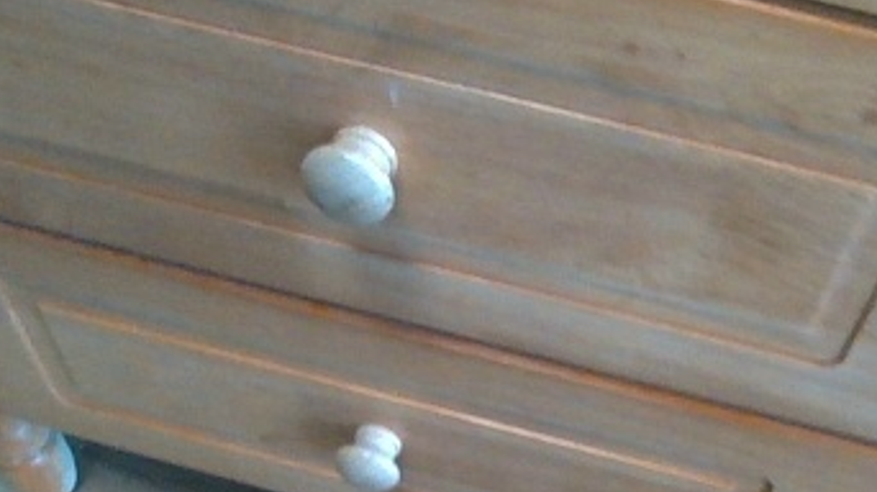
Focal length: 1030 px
The pale round drawer knob at 350,170 is roughly 2.3 cm across.
The z-distance from the camera to the pale round drawer knob at 350,170 is 26.3 cm.
